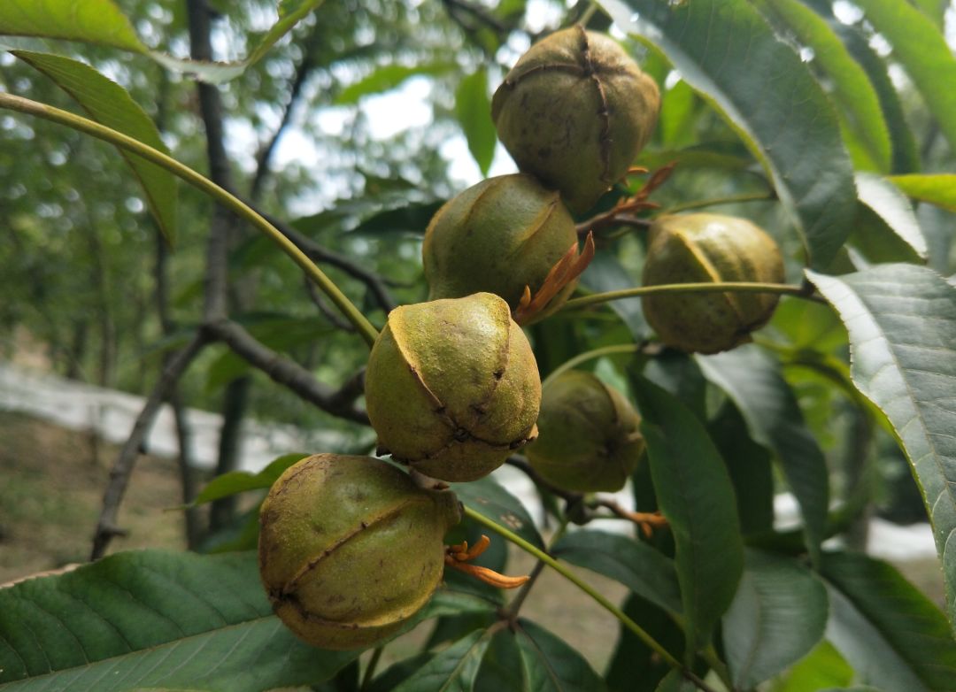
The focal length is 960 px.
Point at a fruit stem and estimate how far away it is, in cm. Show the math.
Location: (693, 288)
Endpoints: (561, 308), (821, 298)
Span in pixels = √((821 − 561)² + (308 − 298)²) = 260 px
Real span ≈ 5.6 cm
Depth = focal length × real span / span in pixels = 960 × 5.6 / 260 = 20.7 cm
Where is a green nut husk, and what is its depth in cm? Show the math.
Location: (350, 548)
Endpoints: (280, 618), (414, 485)
Span in pixels = √((414 − 280)² + (618 − 485)²) = 189 px
Real span ≈ 3.4 cm
Depth = focal length × real span / span in pixels = 960 × 3.4 / 189 = 17.3 cm
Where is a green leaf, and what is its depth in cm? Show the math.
Location: (693, 508)
Endpoints: (662, 389), (708, 642)
Span in pixels = √((708 − 662)² + (642 − 389)²) = 257 px
Real span ≈ 5.9 cm
Depth = focal length × real span / span in pixels = 960 × 5.9 / 257 = 22.0 cm
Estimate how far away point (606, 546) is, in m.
0.239
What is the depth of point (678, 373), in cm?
27.0
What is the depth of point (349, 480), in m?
0.174
